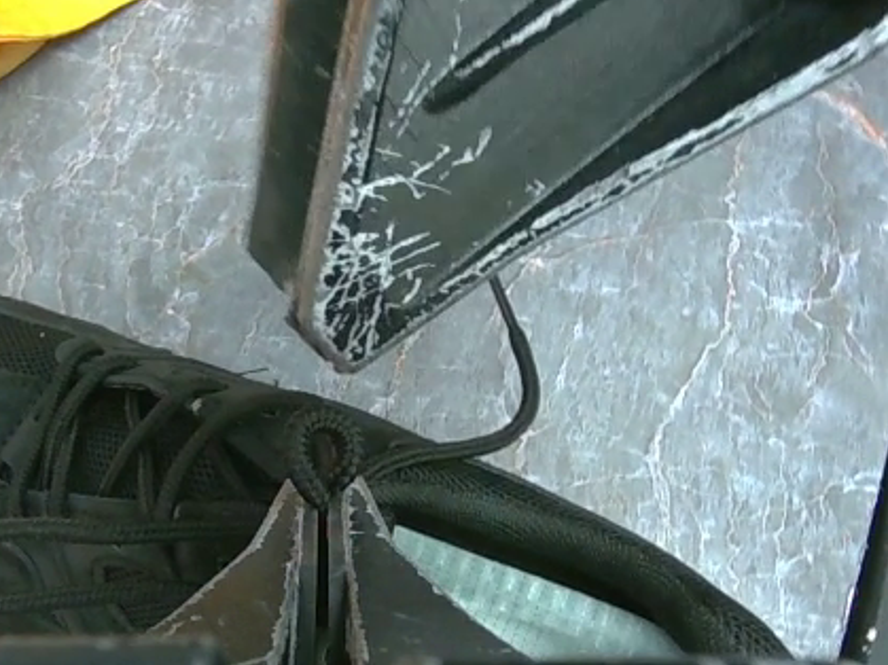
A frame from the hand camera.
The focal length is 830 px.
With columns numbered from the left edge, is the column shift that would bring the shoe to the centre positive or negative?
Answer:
positive
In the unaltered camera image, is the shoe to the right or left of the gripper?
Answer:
left
